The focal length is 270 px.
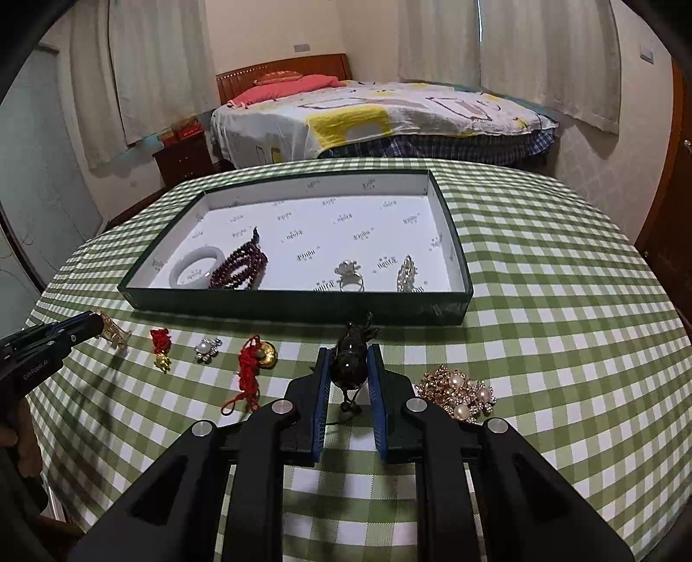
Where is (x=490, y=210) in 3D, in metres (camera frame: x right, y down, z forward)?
(0.175, -0.098, 0.287)

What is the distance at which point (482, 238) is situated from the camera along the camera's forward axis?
24.6 cm

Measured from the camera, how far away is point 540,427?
11.6 centimetres

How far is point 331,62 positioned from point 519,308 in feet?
9.768

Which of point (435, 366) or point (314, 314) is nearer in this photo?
point (435, 366)

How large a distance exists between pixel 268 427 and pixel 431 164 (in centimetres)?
50.0

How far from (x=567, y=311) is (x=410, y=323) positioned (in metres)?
0.146

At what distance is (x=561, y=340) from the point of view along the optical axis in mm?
155

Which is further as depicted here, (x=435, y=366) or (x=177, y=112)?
(x=177, y=112)

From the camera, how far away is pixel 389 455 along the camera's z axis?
0.211ft

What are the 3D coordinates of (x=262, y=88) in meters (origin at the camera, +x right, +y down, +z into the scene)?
(-0.691, -1.601, 1.585)

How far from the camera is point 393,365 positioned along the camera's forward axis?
0.539ft

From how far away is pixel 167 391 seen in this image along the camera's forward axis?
0.516 ft

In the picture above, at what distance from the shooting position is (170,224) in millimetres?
281

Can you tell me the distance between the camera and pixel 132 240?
13.80 inches

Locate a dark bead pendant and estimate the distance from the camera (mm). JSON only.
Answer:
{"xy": [349, 365], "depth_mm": 113}

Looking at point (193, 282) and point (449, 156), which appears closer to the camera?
point (193, 282)

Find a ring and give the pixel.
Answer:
[349,277]

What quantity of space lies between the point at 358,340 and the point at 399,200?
23.3cm

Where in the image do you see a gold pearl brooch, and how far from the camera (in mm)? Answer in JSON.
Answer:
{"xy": [459, 391], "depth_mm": 135}
